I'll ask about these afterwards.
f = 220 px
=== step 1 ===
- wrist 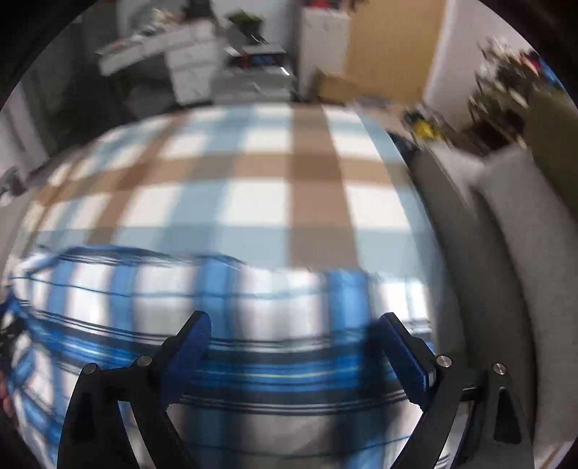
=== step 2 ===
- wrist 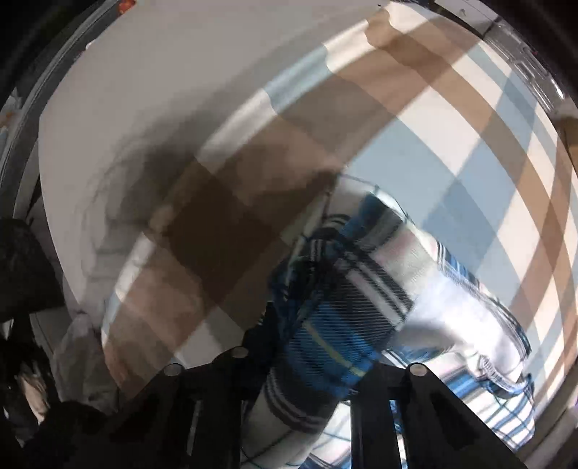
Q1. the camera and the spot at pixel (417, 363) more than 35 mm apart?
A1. yes

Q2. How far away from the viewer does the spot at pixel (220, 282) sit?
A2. about 126 mm

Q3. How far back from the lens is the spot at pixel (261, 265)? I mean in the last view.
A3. about 124 mm

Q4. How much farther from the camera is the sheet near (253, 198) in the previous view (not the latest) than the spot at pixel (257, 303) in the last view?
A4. 63 mm

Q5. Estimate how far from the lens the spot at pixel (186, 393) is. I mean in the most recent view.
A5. about 60 mm

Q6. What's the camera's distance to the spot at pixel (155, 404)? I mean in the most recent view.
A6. about 49 mm

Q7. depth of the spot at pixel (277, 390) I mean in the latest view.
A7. about 64 mm

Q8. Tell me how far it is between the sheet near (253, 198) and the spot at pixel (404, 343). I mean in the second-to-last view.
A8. about 159 mm

